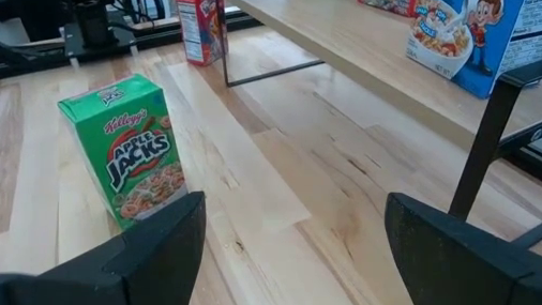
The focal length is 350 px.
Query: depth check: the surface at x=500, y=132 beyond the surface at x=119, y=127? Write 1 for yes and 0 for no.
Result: 0
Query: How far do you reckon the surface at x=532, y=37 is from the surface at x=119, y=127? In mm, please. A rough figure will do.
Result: 274
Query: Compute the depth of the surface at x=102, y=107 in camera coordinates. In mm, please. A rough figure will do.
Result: 259
